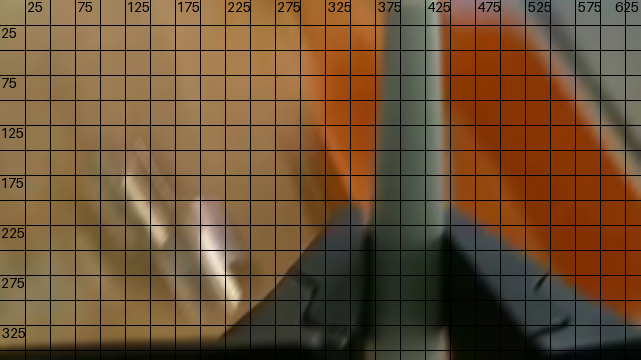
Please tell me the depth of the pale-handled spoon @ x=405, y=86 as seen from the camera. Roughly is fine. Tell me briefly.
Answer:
9 centimetres or so.
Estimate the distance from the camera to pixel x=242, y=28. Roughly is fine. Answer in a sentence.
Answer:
That's 36 centimetres.
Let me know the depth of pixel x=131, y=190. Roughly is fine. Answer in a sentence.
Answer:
Its depth is about 29 centimetres.
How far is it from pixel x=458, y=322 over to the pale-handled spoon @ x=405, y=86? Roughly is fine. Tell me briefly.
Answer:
~4 centimetres
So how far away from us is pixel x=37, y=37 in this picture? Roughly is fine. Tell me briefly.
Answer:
Somewhere near 32 centimetres.
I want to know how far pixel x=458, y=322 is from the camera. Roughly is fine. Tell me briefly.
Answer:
About 8 centimetres.
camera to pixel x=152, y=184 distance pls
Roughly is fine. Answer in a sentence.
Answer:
It's roughly 29 centimetres from the lens.
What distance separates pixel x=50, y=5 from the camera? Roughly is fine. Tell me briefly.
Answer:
Around 33 centimetres.
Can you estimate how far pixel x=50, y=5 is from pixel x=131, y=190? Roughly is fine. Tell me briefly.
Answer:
Approximately 14 centimetres.
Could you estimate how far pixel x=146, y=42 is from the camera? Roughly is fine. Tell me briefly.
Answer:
34 centimetres, roughly.
